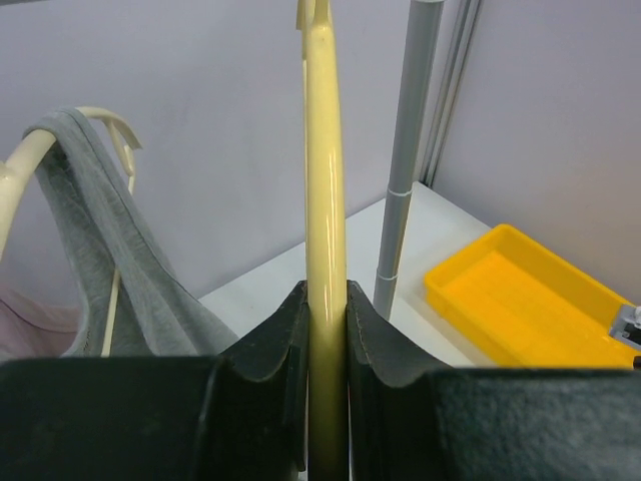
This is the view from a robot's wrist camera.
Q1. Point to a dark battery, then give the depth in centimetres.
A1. not in view

Q2. Is the separation between the spot at pixel x=427, y=178 and the camera under 200 centimeters? (yes/no)
A2. yes

Q3. Give an estimate of the distance between the yellow bar near x=326, y=200 and the spot at pixel x=403, y=228. Give it in centimetres.
A3. 25.8 centimeters

